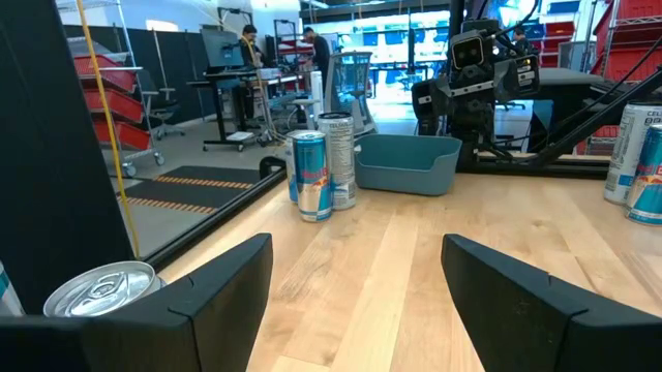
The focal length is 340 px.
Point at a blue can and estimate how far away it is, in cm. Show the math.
Pixel: (308, 140)
Edges: (307, 130), (317, 220)
Span in pixels = √((317 − 307)² + (220 − 130)²) = 91 px
Physical span ≈ 15.2 cm
Distance = focal length × physical span ÷ span in pixels = 340 × 15.2 ÷ 91 = 56.8 cm
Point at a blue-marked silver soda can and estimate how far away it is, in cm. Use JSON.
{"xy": [120, 282], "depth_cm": 20.4}
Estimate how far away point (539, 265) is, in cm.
41.9
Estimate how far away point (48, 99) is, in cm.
119.2
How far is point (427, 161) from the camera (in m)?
0.712
